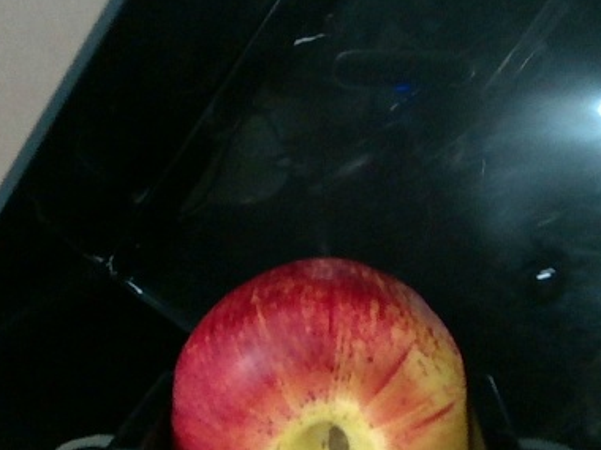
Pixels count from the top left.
**Which is closest to the camera between the point at (574, 92) and the point at (264, 228)?**
The point at (574, 92).

**Which is closest to the camera between the point at (70, 157) and the point at (234, 258)?**
The point at (70, 157).

**Which is closest to the camera between the point at (465, 352) and the point at (513, 3)?**
The point at (513, 3).

**distance camera the point at (525, 188)**
Roughly 0.232 m.

